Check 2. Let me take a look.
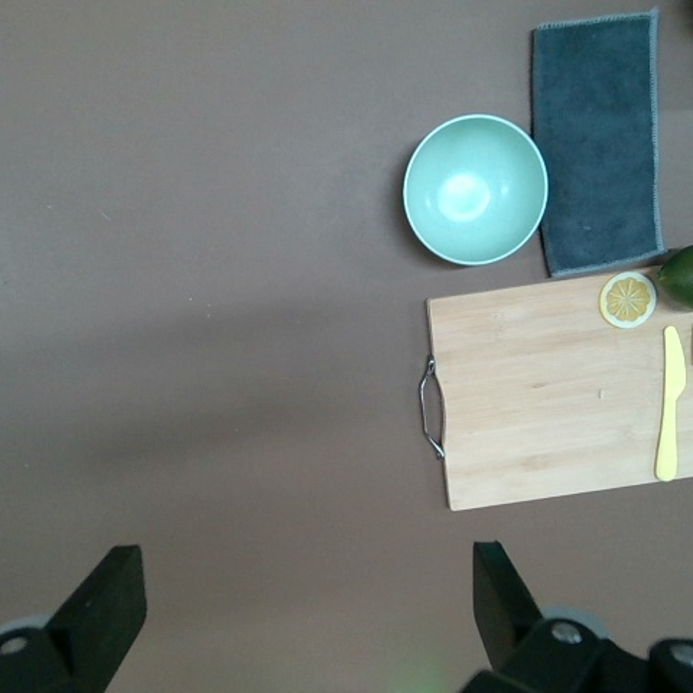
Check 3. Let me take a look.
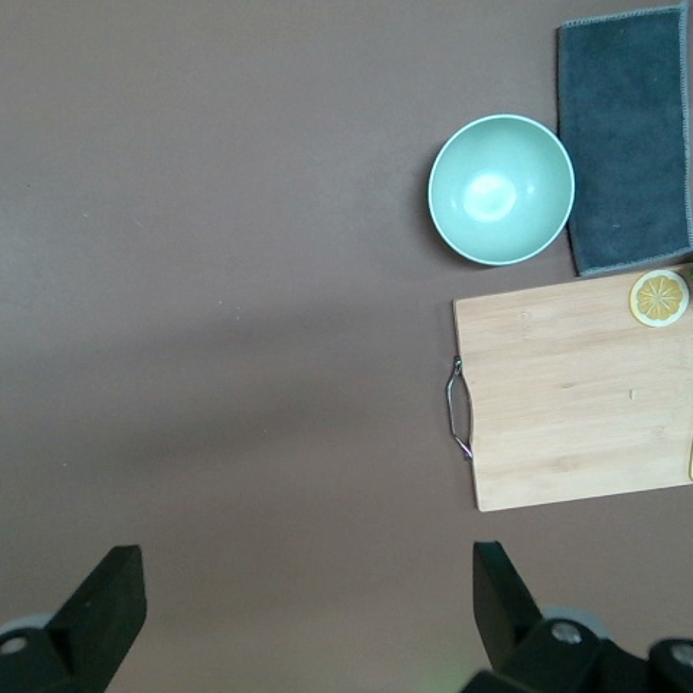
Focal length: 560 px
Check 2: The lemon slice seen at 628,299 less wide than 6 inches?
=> Yep
